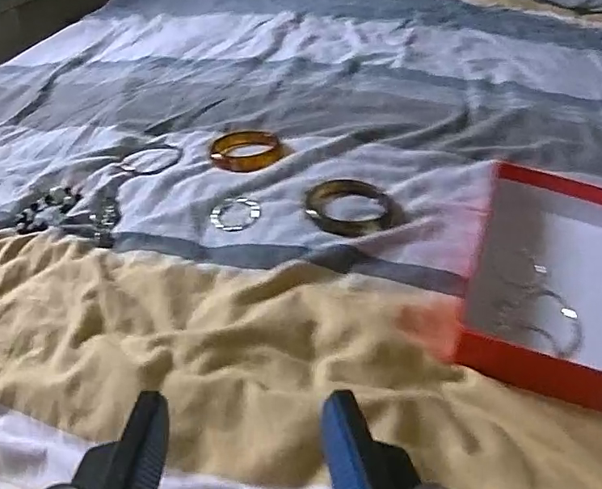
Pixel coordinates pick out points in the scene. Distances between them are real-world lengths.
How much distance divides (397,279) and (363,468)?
0.897ft

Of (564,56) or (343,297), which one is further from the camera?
(564,56)

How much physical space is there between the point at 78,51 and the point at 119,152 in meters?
0.510

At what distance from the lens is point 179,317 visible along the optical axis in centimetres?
32.6

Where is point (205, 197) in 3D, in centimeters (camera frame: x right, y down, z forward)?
(-8.5, -4.3, 44.0)

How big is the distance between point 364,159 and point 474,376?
0.262 meters

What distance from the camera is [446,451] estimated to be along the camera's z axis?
9.63 inches

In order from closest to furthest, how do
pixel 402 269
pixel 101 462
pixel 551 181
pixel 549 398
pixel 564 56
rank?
1. pixel 101 462
2. pixel 549 398
3. pixel 402 269
4. pixel 551 181
5. pixel 564 56

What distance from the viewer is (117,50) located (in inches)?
33.12

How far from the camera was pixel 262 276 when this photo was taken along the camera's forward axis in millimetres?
356

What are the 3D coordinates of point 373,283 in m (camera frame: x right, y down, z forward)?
(0.052, 0.027, 0.350)

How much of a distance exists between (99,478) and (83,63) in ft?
2.905

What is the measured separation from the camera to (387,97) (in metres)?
0.615

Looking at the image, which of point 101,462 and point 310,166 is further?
point 310,166

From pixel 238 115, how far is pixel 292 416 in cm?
41.0

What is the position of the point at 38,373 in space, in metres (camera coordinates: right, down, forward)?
(-0.169, 0.083, 0.281)

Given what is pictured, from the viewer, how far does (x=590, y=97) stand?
646 mm

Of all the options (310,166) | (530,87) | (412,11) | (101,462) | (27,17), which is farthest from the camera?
(27,17)

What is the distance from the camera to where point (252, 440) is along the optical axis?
0.250 metres

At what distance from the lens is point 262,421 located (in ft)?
0.846

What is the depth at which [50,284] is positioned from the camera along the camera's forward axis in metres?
0.354

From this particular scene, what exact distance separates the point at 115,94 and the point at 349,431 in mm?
663
